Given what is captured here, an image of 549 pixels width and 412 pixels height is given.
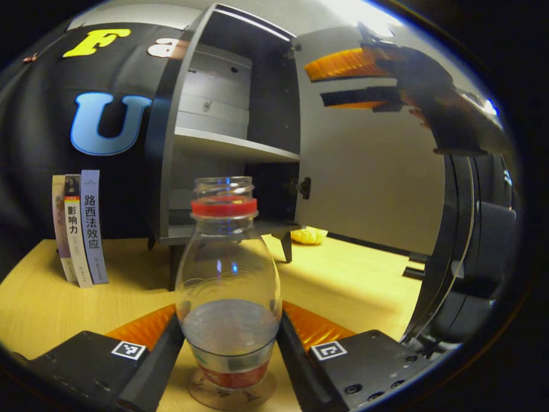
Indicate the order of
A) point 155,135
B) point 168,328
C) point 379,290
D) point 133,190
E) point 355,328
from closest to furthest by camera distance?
point 168,328, point 355,328, point 155,135, point 379,290, point 133,190

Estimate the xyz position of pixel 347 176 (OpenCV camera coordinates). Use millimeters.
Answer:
(175, -76, 428)

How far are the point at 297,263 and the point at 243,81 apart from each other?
80.9cm

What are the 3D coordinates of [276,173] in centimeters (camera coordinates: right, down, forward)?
(0.9, -11.0, 58.1)

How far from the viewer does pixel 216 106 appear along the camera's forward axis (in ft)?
1.888

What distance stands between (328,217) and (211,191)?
412mm

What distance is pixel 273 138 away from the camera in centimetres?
59.4

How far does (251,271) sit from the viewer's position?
0.090m

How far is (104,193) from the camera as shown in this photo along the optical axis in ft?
1.521

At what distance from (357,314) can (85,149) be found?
93.8cm

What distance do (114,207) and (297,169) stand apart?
2.025 feet

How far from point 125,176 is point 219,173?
13.47 inches

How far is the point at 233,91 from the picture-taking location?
615mm

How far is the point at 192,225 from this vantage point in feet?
1.232

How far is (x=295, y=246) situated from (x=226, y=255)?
662 millimetres

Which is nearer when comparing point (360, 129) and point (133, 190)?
point (360, 129)

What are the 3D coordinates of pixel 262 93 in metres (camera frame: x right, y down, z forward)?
(-0.017, -0.480, 0.617)

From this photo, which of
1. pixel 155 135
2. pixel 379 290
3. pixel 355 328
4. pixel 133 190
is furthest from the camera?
pixel 133 190

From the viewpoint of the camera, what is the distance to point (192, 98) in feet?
1.682

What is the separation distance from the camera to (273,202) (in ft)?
1.941

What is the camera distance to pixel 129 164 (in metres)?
0.519

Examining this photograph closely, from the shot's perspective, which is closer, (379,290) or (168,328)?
(168,328)

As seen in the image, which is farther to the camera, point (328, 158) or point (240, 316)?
point (328, 158)
